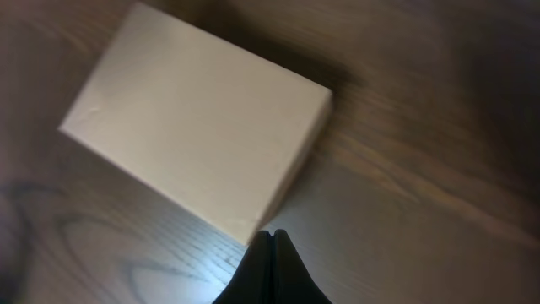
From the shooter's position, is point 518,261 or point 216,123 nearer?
point 216,123

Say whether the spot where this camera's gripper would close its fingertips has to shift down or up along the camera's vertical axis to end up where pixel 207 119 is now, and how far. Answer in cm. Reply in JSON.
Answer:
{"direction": "up", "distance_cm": 6.0}

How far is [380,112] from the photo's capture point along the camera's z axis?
29.5cm

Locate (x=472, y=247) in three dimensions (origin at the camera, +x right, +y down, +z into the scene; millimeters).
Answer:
(201, 94, 265)

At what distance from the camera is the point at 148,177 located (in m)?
0.220

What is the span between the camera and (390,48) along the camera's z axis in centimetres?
30.0

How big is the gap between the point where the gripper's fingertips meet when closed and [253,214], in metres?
0.109

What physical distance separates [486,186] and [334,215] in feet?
0.497

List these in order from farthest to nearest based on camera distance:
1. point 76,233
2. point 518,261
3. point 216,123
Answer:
1. point 76,233
2. point 518,261
3. point 216,123

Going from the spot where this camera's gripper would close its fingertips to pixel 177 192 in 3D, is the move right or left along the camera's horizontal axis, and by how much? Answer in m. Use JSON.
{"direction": "left", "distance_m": 0.070}

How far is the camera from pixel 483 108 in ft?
0.909

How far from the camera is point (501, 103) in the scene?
0.901 feet

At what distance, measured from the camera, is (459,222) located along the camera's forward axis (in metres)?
0.269

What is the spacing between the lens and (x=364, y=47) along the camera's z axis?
0.306m

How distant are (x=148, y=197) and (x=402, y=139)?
0.983 ft

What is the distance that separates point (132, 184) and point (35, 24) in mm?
289

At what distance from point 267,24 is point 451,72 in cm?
21.2

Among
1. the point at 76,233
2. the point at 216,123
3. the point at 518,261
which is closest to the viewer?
the point at 216,123

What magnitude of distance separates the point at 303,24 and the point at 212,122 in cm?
18.5

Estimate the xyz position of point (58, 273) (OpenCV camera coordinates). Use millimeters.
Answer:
(-265, 155, 343)

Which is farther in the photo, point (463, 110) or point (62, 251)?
point (62, 251)

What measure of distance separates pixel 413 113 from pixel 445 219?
0.112 metres

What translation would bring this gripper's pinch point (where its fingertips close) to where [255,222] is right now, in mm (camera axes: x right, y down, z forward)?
(-9, 18, 108)

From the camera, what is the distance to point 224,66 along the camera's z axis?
0.222 m

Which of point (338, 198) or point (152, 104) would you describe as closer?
point (152, 104)

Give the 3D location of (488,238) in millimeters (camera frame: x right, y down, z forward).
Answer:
(215, 85, 263)

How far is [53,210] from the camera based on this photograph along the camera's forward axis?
355 mm
